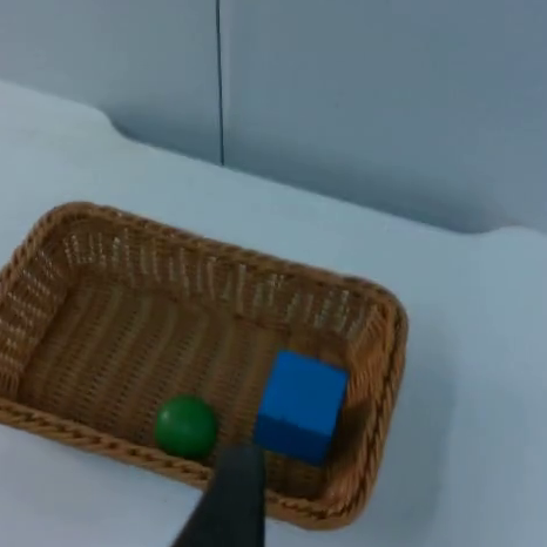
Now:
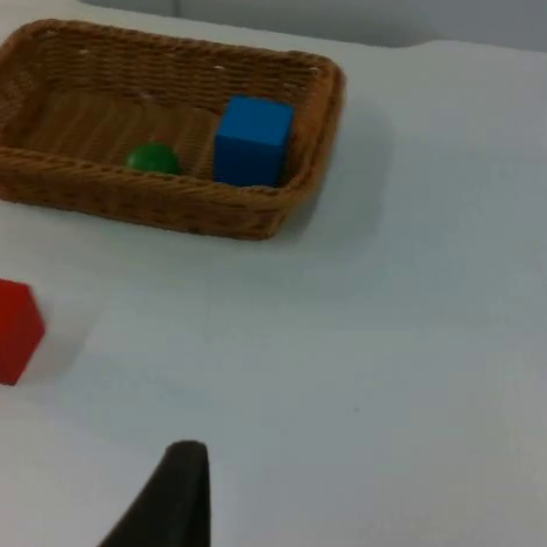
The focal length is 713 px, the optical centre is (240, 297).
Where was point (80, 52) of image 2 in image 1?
[114, 240]
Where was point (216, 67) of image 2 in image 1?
[263, 280]
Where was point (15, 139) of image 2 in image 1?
[37, 348]
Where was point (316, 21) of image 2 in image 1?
[375, 184]
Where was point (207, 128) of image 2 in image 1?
[247, 346]
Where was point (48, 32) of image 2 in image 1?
[80, 219]
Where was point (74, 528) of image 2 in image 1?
out of view
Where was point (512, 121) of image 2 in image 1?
out of view
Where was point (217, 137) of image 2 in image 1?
[261, 411]
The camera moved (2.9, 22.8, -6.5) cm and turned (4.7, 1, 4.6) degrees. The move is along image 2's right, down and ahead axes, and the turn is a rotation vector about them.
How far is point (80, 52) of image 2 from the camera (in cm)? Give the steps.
Match in image 1: (114, 240)
Lens distortion: small
Corrected for the turn = (114, 240) rotated by (-4.7, -1, -4.6) degrees = (100, 309)
Parallax in y = 309 - 52 = 257 px
Pixels from centre = 309 - 297 = 12 px
Depth = (focal length * move down - pixels from centre * move ahead) / parallax = (713 * 22.8 - 12 * (-6.5)) / 257 = (16256.4 - (-78)) / 257 = 16334.4 / 257 = 63.6 cm
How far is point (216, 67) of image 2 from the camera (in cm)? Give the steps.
Match in image 1: (263, 280)
Lens distortion: small
Corrected for the turn = (263, 280) rotated by (-4.7, -1, -4.6) degrees = (251, 337)
Parallax in y = 337 - 67 = 270 px
Pixels from centre = 337 - 297 = 40 px
Depth = (focal length * move down - pixels from centre * move ahead) / parallax = (713 * 22.8 - 40 * (-6.5)) / 270 = (16256.4 - (-260)) / 270 = 16516.4 / 270 = 61.2 cm
